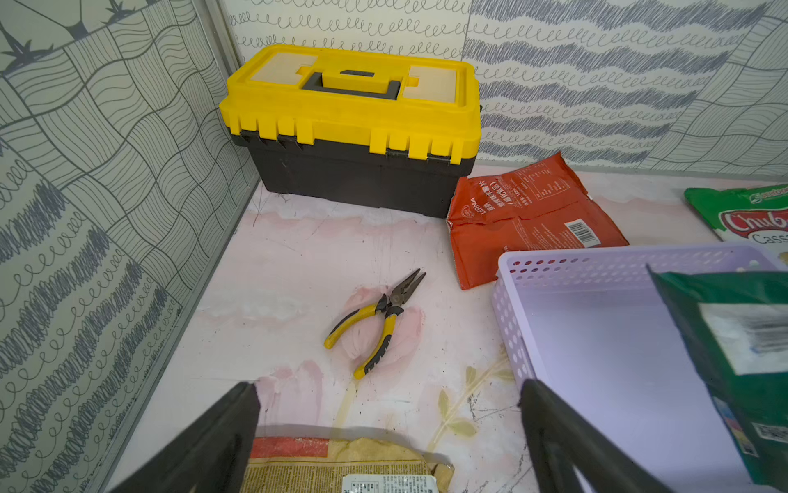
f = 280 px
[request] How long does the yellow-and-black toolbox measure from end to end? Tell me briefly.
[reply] I'd guess 13.7in.
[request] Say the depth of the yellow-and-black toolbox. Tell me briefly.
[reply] About 14.0in.
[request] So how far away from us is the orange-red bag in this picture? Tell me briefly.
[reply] Close to 18.4in.
